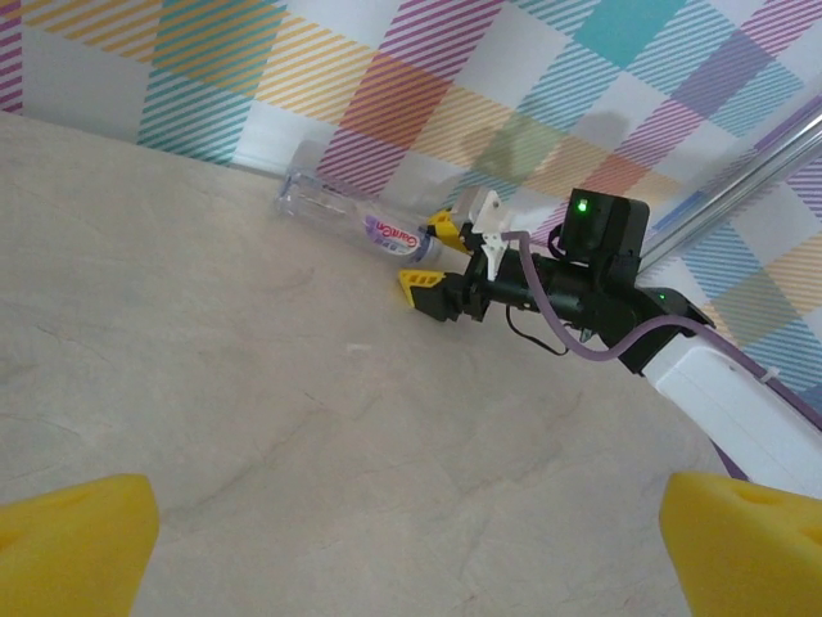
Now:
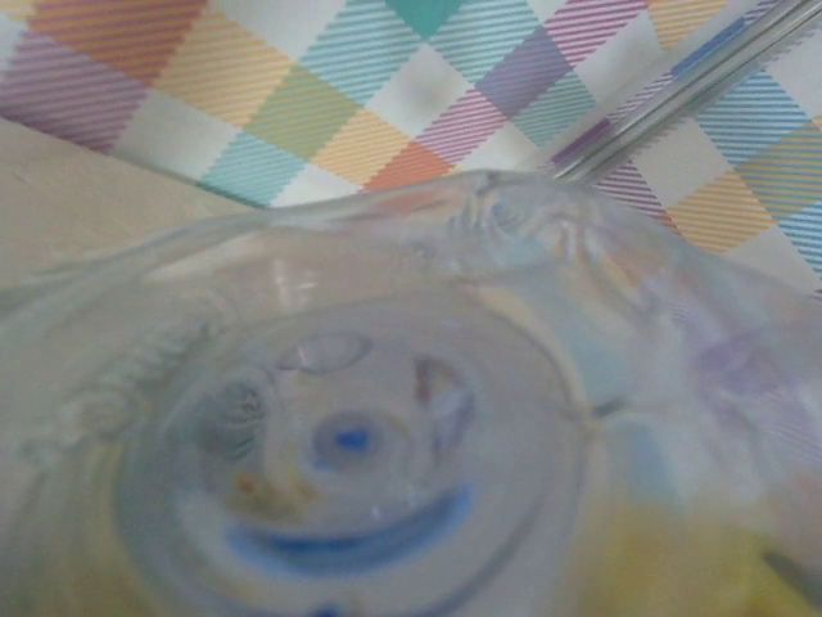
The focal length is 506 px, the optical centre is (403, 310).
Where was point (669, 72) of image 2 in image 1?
out of view
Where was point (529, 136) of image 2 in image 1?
[728, 130]
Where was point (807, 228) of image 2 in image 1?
out of view
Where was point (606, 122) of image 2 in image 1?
[819, 99]
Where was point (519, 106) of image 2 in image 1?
[716, 104]
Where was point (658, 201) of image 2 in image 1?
out of view
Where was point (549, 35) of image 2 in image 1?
[746, 35]
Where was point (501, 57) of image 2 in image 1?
[696, 66]
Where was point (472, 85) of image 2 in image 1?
[667, 96]
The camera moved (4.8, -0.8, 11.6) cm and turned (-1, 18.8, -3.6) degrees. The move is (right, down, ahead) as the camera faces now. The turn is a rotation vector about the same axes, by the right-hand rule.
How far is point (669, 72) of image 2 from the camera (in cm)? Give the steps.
Same point in image 1: out of view, so can't triangulate
Depth: about 63.3 cm
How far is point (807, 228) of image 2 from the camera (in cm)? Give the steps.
Same point in image 1: out of view, so can't triangulate
Depth: about 56.8 cm
